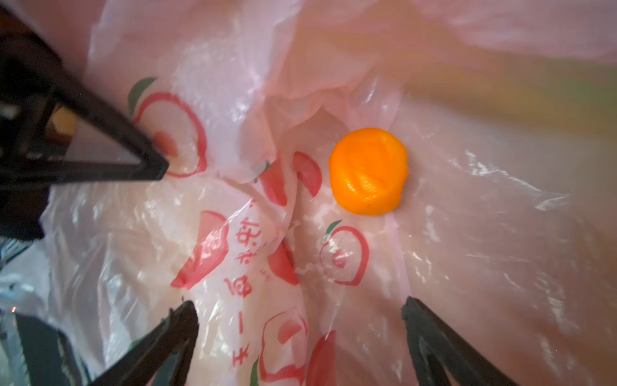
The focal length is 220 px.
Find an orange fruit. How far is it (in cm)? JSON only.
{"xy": [369, 172], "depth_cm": 18.6}
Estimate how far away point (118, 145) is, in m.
0.143
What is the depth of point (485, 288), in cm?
16.9
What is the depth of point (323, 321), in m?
0.186
